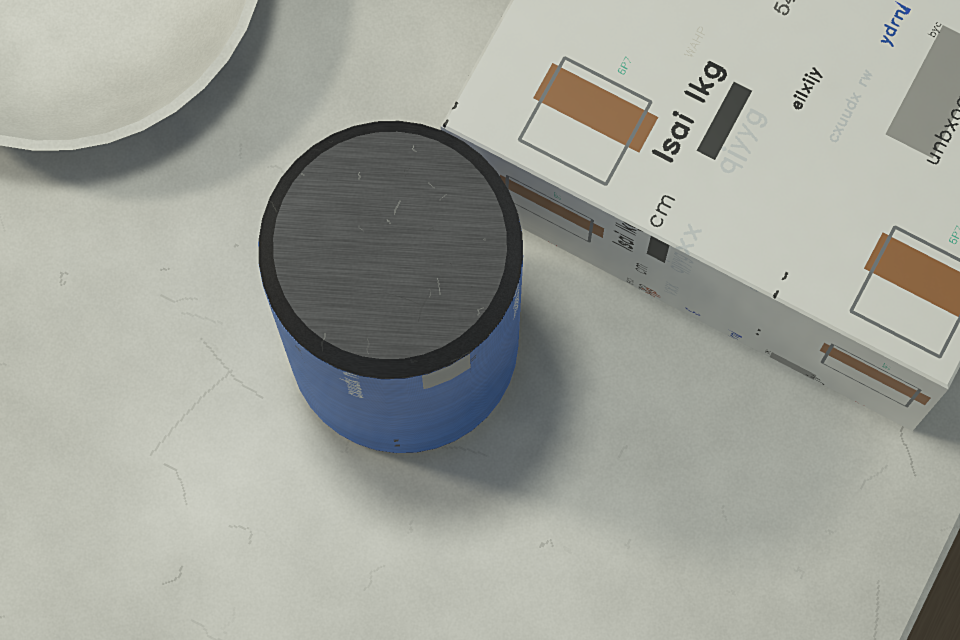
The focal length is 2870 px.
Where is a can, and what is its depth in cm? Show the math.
Pixel: (395, 283)
Edges: (263, 287), (521, 287)
Size in pixels = 521 - 263 = 258 px
Real size ≈ 6.4 cm
Distance = focal length * real size / size in pixels = 2870 * 6.4 / 258 = 71.2 cm
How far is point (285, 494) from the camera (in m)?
0.820
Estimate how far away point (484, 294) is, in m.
0.707
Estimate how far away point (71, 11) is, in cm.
84.6
